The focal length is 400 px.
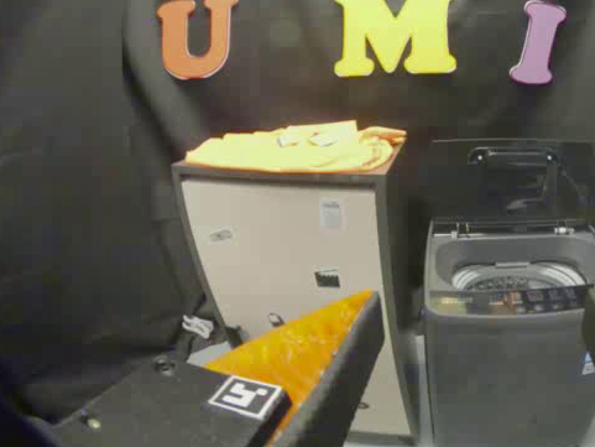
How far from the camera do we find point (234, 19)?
3.838 feet

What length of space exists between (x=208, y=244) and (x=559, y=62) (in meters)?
1.144

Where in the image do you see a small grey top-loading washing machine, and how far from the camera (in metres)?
[509,359], 0.691 metres

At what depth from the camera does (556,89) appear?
3.260 feet

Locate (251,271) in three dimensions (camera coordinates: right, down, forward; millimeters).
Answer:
(-94, 105, 782)

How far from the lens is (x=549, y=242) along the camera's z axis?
0.784 m

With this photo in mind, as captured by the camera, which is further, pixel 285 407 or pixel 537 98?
pixel 537 98

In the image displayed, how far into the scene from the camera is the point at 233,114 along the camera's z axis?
1.308 meters

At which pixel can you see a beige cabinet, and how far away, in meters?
(292, 273), 0.746 meters

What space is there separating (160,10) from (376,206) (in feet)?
3.919

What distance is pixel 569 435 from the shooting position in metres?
0.815

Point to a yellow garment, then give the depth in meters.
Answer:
(301, 146), 0.754 meters

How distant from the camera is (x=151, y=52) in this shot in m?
1.286

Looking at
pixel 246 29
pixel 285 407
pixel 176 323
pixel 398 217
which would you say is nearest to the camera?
pixel 285 407

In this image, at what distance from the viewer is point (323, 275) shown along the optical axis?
0.725 m

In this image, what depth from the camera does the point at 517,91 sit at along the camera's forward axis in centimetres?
102.2

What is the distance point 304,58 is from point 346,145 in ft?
2.039

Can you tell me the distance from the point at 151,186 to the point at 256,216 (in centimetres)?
93.7

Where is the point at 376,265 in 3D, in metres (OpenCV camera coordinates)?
(0.130, 0.081, 0.679)

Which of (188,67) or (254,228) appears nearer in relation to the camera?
(254,228)
